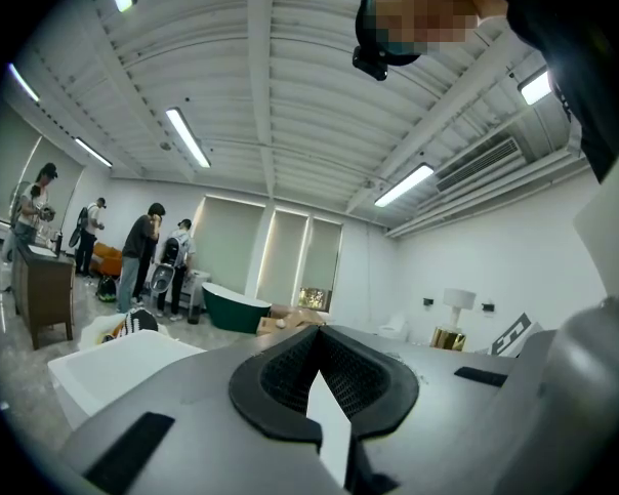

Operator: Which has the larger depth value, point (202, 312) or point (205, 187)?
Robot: point (205, 187)
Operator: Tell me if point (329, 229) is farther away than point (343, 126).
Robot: yes
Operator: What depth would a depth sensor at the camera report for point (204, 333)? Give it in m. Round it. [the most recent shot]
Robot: 1.9
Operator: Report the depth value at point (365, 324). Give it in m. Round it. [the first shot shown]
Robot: 3.2
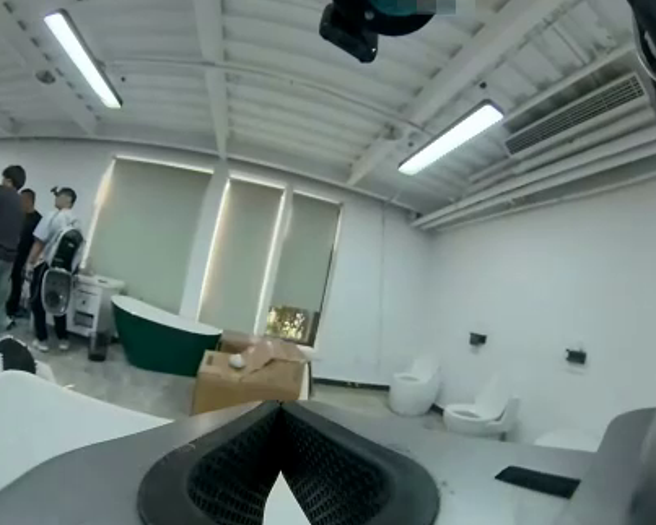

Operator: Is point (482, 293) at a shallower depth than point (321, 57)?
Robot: no
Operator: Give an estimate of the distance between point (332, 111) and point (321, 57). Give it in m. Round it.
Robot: 0.6
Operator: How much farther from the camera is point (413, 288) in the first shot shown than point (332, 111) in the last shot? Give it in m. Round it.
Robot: 0.6
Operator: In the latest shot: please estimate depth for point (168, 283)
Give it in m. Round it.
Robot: 2.6
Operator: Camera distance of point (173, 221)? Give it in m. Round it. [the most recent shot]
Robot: 2.8
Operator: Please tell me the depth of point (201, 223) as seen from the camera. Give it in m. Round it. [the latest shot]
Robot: 2.8
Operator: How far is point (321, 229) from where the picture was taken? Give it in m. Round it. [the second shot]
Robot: 3.4
